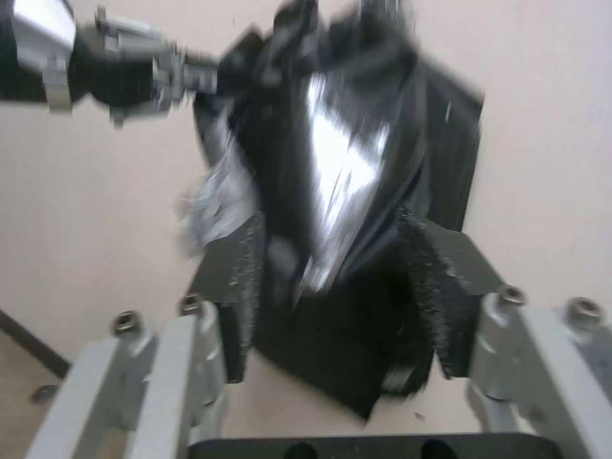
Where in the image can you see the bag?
(338, 159)

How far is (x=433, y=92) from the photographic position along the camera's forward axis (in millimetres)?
258

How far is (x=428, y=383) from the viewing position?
1.043 feet

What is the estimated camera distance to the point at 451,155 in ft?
0.86

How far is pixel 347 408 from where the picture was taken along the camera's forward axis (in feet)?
1.15

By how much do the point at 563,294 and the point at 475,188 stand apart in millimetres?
95

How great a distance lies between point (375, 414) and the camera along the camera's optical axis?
0.35 m

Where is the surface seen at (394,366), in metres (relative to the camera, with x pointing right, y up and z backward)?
(0.092, -0.108, -0.319)

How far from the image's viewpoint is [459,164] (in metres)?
0.26

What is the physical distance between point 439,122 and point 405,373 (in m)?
0.19

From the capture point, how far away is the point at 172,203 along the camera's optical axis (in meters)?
0.42

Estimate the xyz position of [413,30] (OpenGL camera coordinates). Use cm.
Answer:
(9.1, 12.6, -25.8)

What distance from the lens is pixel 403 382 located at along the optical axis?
0.32m
